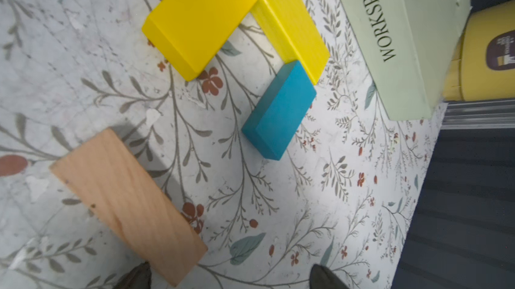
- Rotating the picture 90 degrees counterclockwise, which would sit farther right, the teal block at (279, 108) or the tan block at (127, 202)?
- The tan block
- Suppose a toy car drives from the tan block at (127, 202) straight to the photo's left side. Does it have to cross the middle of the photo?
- No
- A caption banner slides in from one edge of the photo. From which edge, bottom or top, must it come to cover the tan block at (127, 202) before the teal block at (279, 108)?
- Bottom
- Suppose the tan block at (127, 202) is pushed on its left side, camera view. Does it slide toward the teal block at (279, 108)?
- Yes
